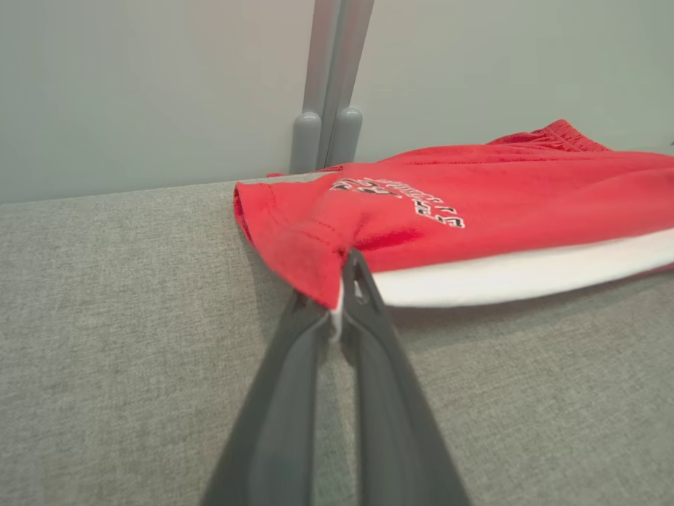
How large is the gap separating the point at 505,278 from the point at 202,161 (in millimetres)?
438

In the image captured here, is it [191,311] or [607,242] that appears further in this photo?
[607,242]

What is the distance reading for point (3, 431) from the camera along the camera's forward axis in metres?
0.105

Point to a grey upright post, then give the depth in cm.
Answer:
(337, 79), 46.7 cm

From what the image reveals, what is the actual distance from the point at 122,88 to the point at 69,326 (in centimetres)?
34.8

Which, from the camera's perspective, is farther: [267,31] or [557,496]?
[267,31]

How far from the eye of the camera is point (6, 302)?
0.437 ft

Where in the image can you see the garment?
[514,201]

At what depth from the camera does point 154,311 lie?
142 mm

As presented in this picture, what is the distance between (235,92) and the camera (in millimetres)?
425

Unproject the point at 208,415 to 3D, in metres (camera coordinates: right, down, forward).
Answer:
(-0.044, 0.055, 0.120)

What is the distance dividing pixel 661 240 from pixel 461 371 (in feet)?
0.486

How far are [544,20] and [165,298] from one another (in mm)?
608

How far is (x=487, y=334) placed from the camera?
163mm

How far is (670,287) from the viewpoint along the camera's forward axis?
8.16 inches

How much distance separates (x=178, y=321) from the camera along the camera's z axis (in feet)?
0.462

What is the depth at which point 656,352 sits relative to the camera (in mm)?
173

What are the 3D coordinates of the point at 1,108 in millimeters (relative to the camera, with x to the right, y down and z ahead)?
(-352, -152, 344)

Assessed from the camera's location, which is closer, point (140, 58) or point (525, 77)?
point (140, 58)
